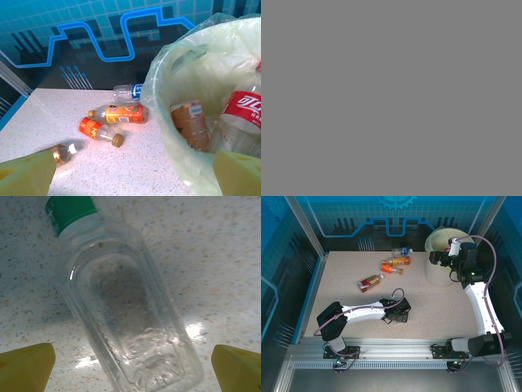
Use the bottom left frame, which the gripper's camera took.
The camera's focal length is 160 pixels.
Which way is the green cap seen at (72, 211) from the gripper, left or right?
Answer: Confirmed: left.
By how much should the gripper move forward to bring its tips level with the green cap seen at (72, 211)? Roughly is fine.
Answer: 3 cm or so.
